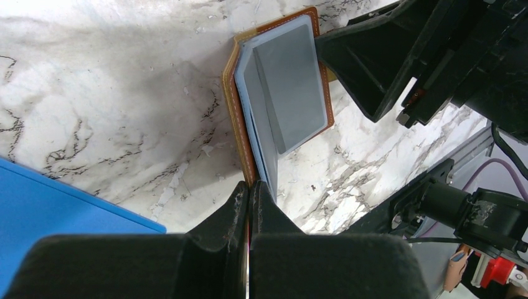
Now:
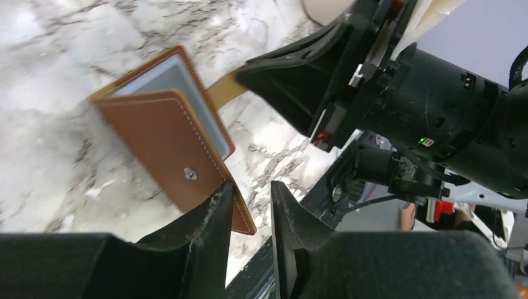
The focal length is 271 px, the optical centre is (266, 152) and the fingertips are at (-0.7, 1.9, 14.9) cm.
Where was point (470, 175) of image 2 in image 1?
out of view
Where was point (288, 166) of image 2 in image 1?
[361, 178]
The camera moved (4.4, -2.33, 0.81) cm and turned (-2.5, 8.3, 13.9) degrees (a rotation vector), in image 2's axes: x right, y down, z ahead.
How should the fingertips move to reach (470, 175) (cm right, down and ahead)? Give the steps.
Match in image 1: out of view, so can't triangulate
Depth by eye: about 15.9 cm
Right of the camera = (x - centre x) * depth / focal length = (470 - 266) * 15.9 / 271 = 12.0 cm
Down from the camera = (y - centre y) * depth / focal length = (175 - 152) * 15.9 / 271 = 1.3 cm
Offset = (right, down, depth) - fingertips = (12.0, 1.3, 15.9) - (-0.7, 1.9, 14.9) = (12.7, -0.6, 1.0) cm
Would the fingertips close on that exact spot? no
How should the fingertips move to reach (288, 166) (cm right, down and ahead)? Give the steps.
Match in image 1: (361, 178)
Lens distortion: small
Corrected for the turn = (361, 178) rotated by (2.5, -8.3, -13.9) degrees = (321, 147)
Shift in x = 321 - 288 = 33 px
Pixels from centre = 321 - 266 = 55 px
Depth = (focal length * move right - pixels from centre * move ahead) / shift = (271 * 4.4 - 55 * 0.81) / 33 = (1192.4 - 44.55) / 33 = 1147.85 / 33 = 34.8 cm
Right of the camera = (x - centre x) * depth / focal length = (288 - 266) * 34.8 / 271 = 2.8 cm
Down from the camera = (y - centre y) * depth / focal length = (166 - 152) * 34.8 / 271 = 1.8 cm
Offset = (right, down, depth) - fingertips = (2.8, 1.8, 34.8) - (-0.7, 1.9, 14.9) = (3.5, -0.1, 19.9) cm
Would the fingertips close on that exact spot? no
